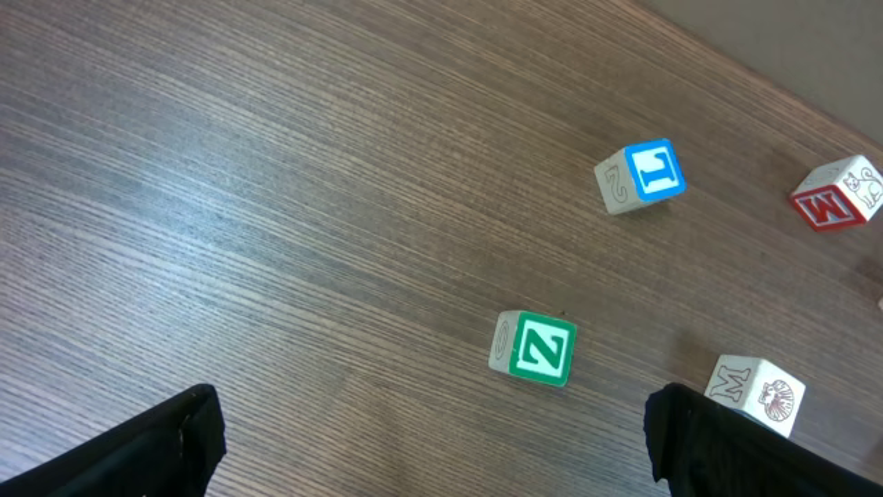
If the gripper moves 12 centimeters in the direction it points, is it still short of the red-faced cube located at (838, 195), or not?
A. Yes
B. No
A.

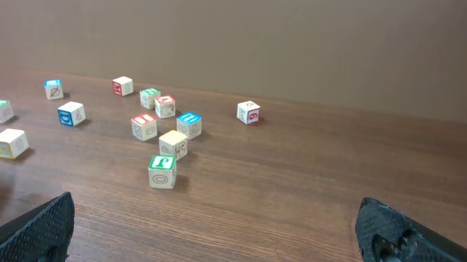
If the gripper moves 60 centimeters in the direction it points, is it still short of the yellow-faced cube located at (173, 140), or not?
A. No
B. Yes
A.

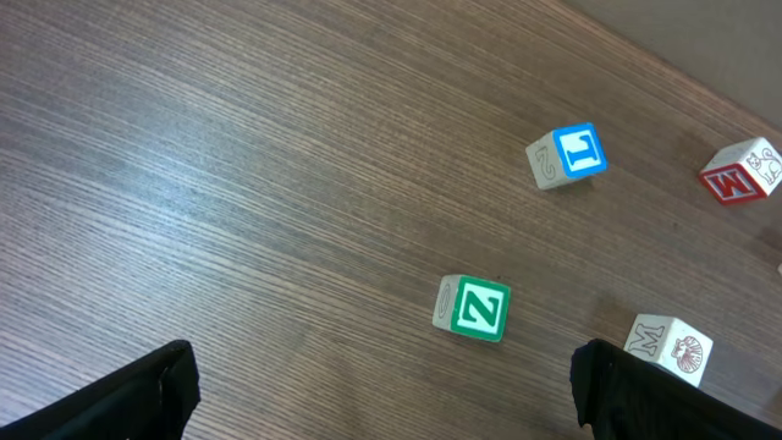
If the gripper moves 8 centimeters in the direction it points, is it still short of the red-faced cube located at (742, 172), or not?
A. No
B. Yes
B.

